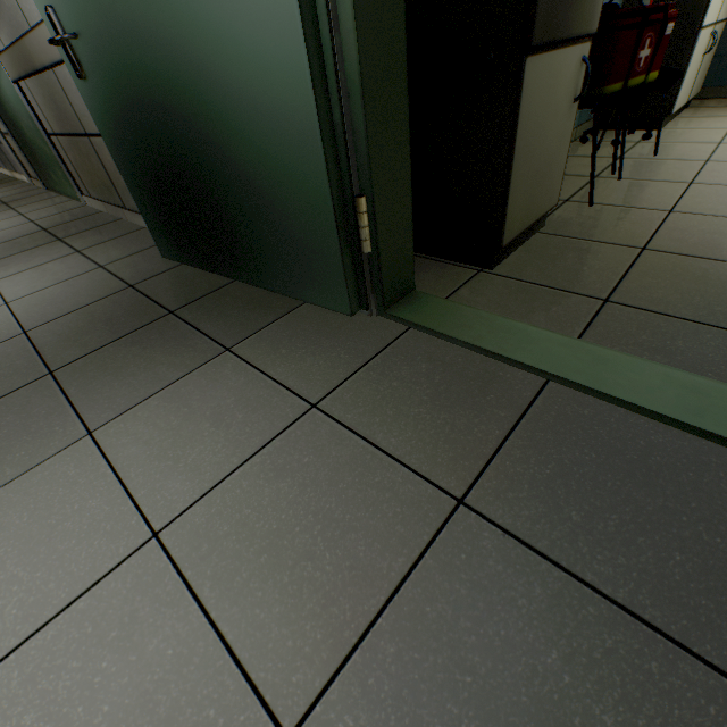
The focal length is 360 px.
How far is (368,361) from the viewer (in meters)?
1.23

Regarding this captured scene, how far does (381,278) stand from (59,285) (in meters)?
1.98

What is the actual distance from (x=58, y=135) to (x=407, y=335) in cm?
373

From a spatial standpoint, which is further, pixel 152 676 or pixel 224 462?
pixel 224 462

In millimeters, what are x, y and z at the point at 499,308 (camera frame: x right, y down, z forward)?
(513, -208, 1375)

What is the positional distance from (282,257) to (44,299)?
1.50 m

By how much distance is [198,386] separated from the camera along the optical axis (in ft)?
4.07

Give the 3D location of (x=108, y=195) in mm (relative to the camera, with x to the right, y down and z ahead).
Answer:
(-2138, -1404, 3047)

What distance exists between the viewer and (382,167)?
112cm

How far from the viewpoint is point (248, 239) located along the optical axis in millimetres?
1514

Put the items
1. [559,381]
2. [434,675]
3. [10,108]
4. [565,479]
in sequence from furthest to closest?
[10,108]
[559,381]
[565,479]
[434,675]

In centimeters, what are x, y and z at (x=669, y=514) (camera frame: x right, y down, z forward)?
(63, 31, 74)

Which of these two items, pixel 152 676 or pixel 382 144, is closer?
pixel 152 676

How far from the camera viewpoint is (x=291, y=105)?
1.01 meters

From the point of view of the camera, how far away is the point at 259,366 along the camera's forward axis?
4.22 feet

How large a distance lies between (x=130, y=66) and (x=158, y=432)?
52.7 inches

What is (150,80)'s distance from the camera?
1308 millimetres

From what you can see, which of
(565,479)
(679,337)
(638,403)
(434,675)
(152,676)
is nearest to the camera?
(434,675)

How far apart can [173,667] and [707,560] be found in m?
0.99

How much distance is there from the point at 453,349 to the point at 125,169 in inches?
72.3

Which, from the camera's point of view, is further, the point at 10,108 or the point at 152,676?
the point at 10,108

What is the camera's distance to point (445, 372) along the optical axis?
114cm

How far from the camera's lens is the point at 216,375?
1.28 metres
